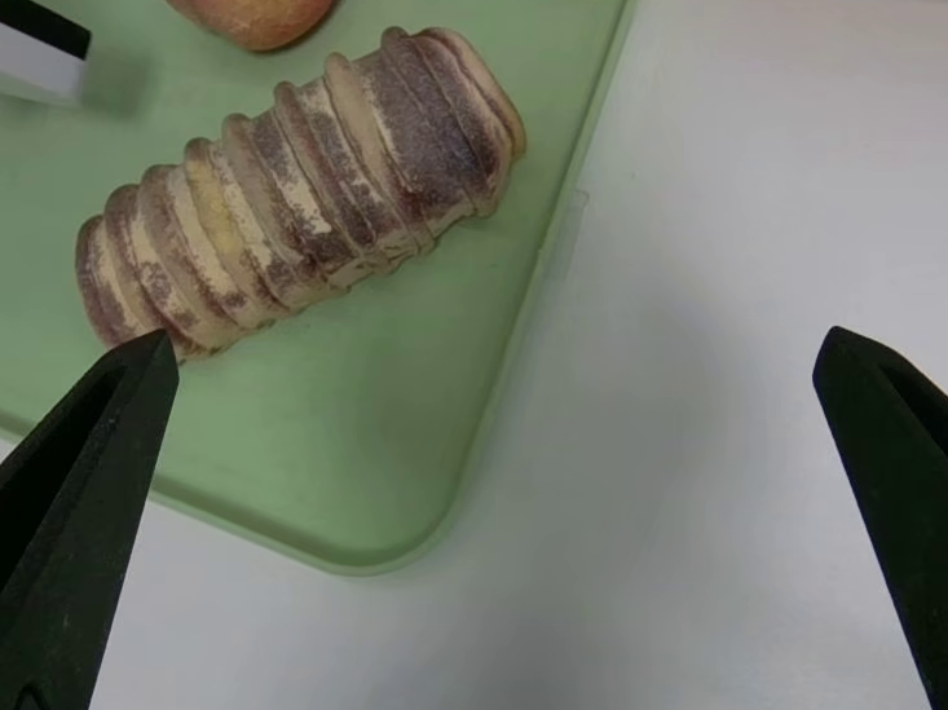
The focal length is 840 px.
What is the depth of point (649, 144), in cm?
27.0
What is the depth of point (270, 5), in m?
0.275
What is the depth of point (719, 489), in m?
0.242
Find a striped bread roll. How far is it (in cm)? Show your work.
Location: (330, 184)
Edge pixels: (90, 320), (498, 85)
Apparent span = √((498 − 90)² + (320 − 85)²) = 471 px
Physical span ≈ 14.8 cm
Depth = focal length × physical span / apparent span = 840 × 14.8 / 471 = 26.4 cm
